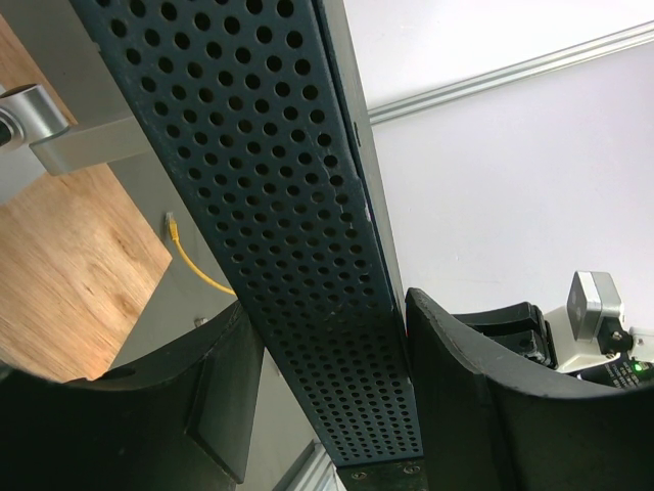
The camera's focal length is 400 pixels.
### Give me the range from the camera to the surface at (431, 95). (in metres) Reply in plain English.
Relative to the camera, the surface at (431, 95) sits at a depth of 0.920 metres.

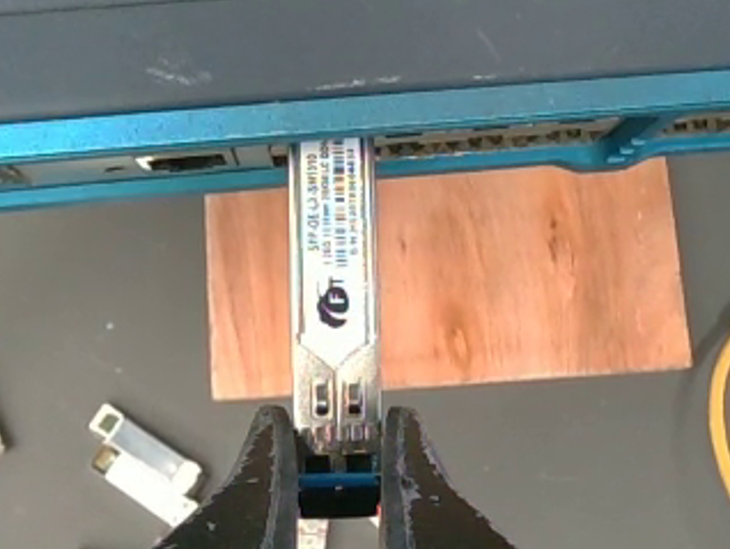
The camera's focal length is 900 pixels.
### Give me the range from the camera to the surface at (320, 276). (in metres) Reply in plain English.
Relative to the camera, the surface at (320, 276) sits at a depth of 0.136 metres.

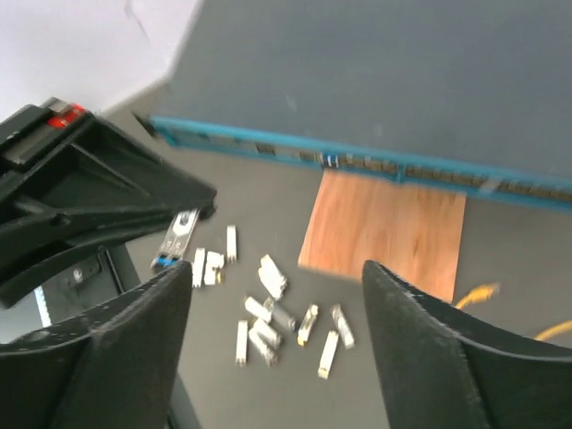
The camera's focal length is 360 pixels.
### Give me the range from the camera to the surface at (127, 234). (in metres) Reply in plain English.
Relative to the camera, the surface at (127, 234) sits at a depth of 0.201 metres.

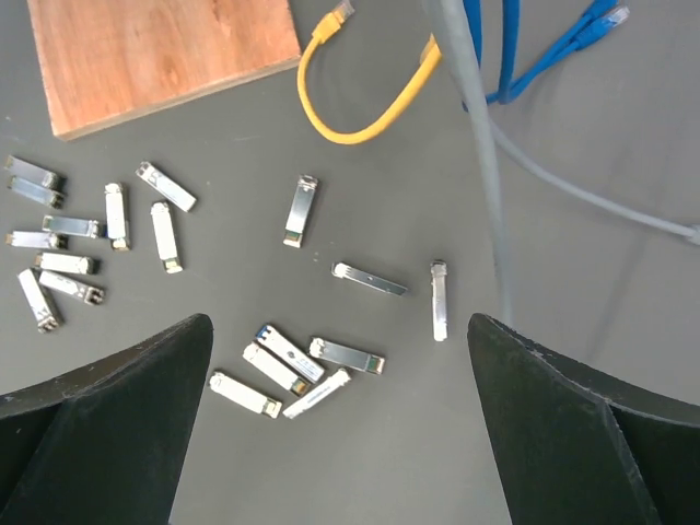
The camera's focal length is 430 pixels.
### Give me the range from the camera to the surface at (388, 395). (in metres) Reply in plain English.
Relative to the camera, the surface at (388, 395) sits at a depth of 0.323 metres.

